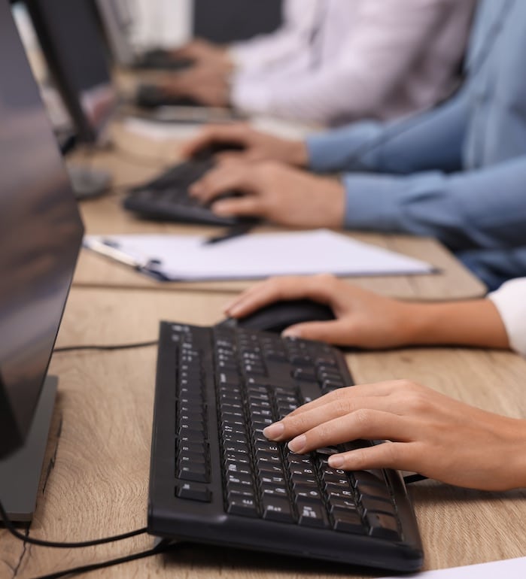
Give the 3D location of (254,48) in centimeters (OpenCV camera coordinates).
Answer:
(-4, -114, 337)

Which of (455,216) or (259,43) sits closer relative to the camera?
(455,216)

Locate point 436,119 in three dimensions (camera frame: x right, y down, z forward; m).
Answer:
(0.38, -0.38, 1.58)

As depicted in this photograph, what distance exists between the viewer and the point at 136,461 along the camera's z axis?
56 centimetres

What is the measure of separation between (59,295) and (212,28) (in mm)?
4839

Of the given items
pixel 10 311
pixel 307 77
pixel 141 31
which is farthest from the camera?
pixel 141 31

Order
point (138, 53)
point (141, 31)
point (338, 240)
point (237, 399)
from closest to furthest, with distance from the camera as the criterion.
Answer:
point (237, 399) → point (338, 240) → point (138, 53) → point (141, 31)

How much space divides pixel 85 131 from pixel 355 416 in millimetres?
872

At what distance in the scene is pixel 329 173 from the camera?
1559 mm

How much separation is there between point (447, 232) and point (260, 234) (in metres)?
0.31

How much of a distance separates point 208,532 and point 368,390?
0.19 m

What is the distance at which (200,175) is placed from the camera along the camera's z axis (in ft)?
4.22

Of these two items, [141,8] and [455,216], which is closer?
[455,216]

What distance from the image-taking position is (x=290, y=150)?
152 centimetres

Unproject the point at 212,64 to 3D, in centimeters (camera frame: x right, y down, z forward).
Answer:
(-21, -95, 301)

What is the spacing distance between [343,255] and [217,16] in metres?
4.43

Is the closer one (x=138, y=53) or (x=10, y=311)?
(x=10, y=311)

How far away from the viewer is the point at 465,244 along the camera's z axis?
1183 millimetres

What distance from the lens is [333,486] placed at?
1.64ft

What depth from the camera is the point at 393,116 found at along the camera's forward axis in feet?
6.74

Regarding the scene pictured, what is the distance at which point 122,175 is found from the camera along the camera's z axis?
54.4 inches

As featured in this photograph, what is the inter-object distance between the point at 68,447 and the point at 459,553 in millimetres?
305

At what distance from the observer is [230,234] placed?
1062 millimetres
